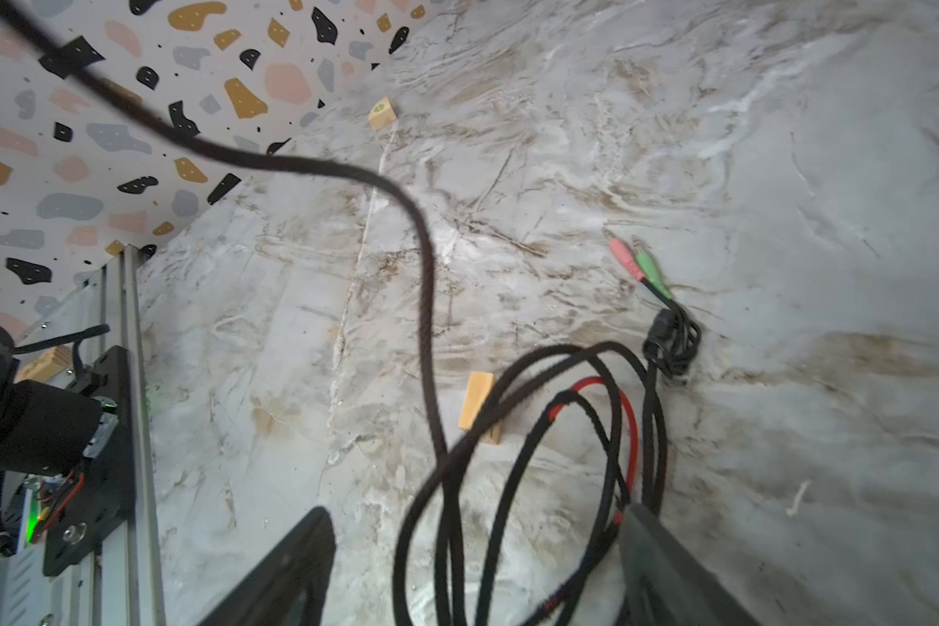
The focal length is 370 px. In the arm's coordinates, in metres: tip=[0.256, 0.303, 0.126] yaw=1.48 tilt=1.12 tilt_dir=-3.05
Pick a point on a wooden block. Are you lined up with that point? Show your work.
Wooden block: pixel (480, 384)
Spot straight below the gripper: (551, 557)
Error right in the image: about -0.033 m
Error up in the image: about 0.088 m
Image right, in the arm's axes = (cos(yaw), sin(yaw)) = (cos(1.48), sin(1.48)) = (0.091, 0.996)
Image up, in the arm's axes = (-sin(yaw), cos(yaw)) = (-0.996, 0.091)
Move = error right * image right + error up * image up = -0.033 * (0.091, 0.996) + 0.088 * (-0.996, 0.091) = (-0.091, -0.025) m
Target = tip + move = (0.256, 0.303) + (-0.091, -0.025) = (0.165, 0.278) m
Length of the move = sqrt((-0.091)^2 + (-0.025)^2) = 0.094 m
Lined up (within 0.02 m)? 0.094 >= 0.02, so no
